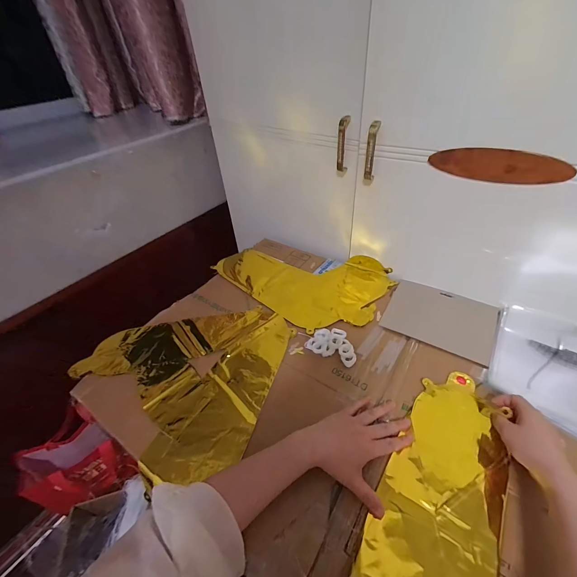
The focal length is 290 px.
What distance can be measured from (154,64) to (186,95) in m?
0.115

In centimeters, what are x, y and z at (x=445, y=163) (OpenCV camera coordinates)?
(26.9, -21.4, 49.7)

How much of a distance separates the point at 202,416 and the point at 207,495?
14.6 centimetres

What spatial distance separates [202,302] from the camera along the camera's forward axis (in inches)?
26.30

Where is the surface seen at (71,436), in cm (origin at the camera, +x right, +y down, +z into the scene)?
(-65.2, 44.5, 87.1)

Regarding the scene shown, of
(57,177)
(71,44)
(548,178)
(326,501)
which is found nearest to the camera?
(326,501)

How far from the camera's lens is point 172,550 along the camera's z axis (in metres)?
0.296

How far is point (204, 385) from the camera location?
0.504 metres

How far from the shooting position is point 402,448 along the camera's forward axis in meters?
0.411

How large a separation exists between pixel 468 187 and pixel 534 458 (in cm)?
47.2

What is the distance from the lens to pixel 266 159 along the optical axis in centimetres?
83.8

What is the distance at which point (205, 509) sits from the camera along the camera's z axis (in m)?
0.324

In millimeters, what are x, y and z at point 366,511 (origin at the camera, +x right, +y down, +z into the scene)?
(99, 283, 367)

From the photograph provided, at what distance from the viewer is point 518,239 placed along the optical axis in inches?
22.32

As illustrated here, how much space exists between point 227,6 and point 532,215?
2.677 feet

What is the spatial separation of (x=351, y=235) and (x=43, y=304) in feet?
2.594

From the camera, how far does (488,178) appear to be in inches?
18.75

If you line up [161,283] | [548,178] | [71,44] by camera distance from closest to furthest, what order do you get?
[548,178], [161,283], [71,44]

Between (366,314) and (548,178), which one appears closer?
(548,178)

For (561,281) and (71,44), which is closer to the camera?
(561,281)

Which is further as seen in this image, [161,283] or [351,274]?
[161,283]

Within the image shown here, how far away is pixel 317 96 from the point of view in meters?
0.752

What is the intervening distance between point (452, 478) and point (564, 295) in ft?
1.364
